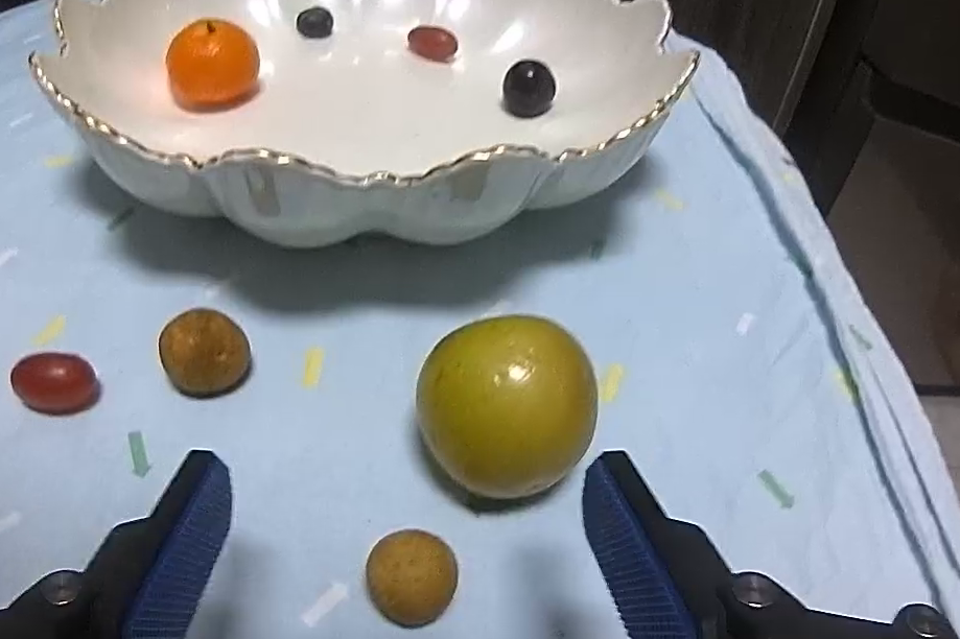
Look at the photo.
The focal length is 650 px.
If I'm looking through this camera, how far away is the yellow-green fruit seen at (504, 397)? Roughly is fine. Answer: Somewhere near 15 centimetres.
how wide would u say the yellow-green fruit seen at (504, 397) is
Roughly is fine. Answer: It measures about 4 centimetres.
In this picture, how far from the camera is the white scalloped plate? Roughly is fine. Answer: 28 centimetres from the camera.
